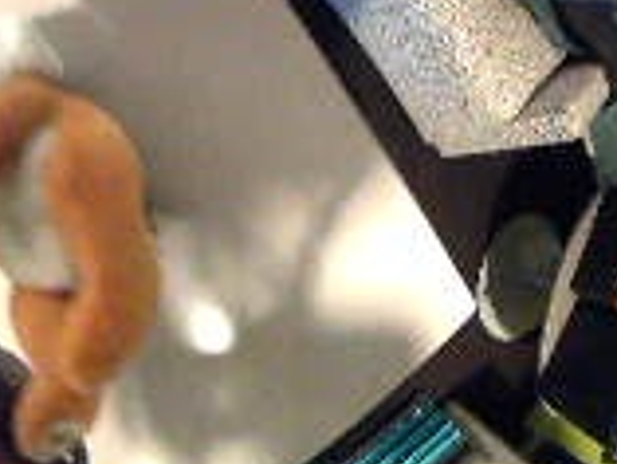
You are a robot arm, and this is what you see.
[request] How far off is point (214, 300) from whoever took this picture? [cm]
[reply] 17.1 centimetres
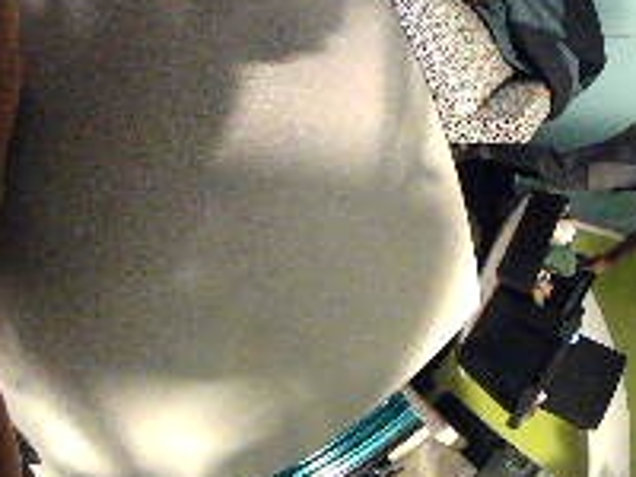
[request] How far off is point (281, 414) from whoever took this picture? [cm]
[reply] 9.6 centimetres
